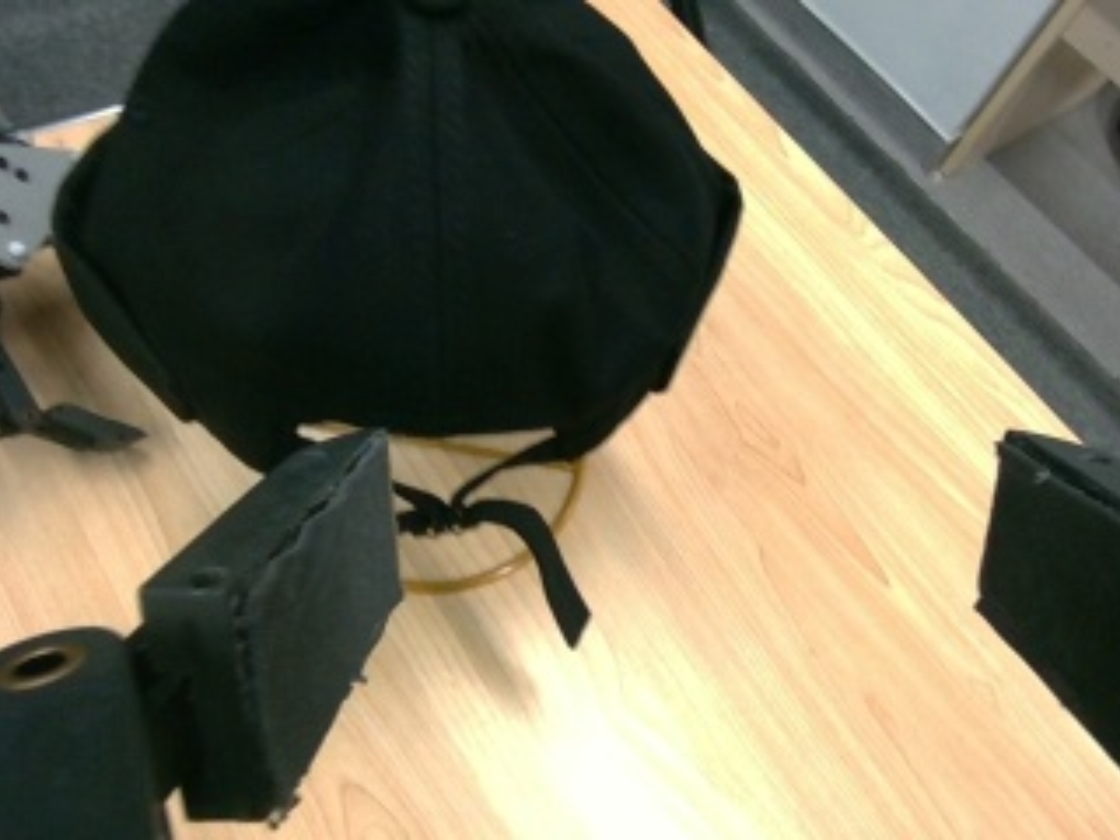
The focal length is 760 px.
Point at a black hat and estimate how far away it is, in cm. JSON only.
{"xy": [397, 215], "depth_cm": 17.6}
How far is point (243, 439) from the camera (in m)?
0.220
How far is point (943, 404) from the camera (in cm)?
48.6
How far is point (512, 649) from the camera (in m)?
0.363
